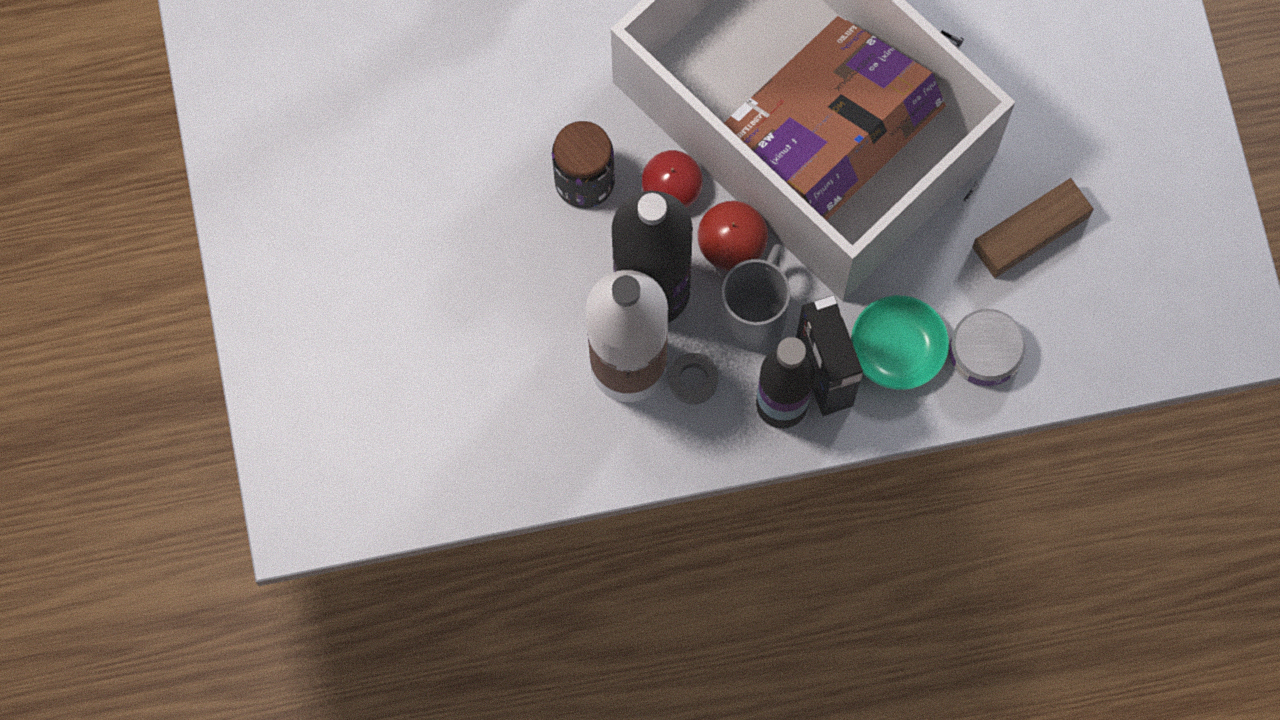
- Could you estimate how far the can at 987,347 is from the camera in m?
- Its depth is about 3.19 m.
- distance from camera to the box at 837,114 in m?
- Roughly 3.19 m.
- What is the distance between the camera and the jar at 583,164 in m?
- Estimated at 3.16 m.
